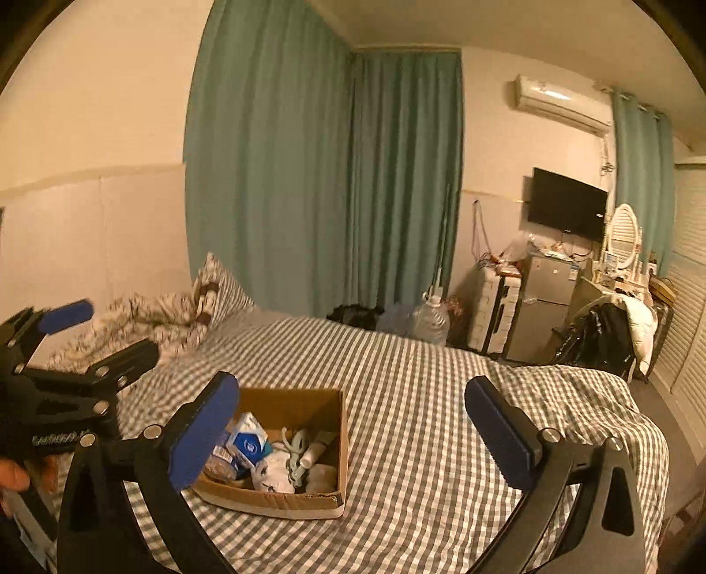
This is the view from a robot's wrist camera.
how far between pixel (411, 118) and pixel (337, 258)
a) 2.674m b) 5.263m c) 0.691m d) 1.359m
d)
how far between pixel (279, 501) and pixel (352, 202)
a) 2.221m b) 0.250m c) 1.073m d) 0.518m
a)
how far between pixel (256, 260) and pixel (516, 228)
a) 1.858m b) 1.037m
a)
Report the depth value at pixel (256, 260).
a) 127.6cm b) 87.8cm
a)
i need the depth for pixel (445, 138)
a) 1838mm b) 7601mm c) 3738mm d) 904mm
a)
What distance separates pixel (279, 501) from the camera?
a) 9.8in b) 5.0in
a)
